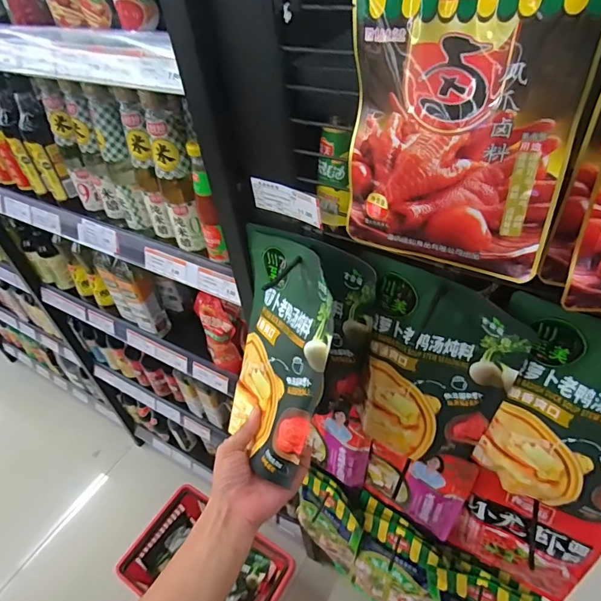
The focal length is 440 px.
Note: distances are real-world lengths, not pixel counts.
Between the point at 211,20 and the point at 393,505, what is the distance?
773mm

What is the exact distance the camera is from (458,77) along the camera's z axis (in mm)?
267

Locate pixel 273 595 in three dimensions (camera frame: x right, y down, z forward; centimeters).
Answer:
(-6.8, 74.2, 110.9)

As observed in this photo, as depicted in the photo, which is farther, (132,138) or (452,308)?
(132,138)

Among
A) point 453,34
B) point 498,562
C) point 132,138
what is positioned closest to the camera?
point 453,34

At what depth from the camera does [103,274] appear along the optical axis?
3.017ft

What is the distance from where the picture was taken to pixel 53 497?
160.0cm

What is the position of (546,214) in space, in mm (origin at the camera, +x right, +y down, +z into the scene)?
(159, -55, 284)

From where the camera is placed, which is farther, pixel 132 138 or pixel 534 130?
pixel 132 138

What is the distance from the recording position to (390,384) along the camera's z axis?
20.46 inches

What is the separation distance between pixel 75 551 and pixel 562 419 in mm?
1726

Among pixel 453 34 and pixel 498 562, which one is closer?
pixel 453 34

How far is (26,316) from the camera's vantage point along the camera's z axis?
1.45 metres

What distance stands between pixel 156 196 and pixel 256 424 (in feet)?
1.19

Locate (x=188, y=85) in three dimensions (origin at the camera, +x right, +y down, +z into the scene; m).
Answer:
(-0.108, -0.206, 0.423)

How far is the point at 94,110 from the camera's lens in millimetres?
609

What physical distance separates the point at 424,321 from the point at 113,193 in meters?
0.55

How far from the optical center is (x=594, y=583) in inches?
49.21

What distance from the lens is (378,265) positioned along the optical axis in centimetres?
45.8

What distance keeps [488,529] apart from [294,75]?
66.1 cm

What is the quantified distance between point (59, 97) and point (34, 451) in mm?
1497

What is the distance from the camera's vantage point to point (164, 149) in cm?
57.2

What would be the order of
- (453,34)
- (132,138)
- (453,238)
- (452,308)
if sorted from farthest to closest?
(132,138), (452,308), (453,238), (453,34)
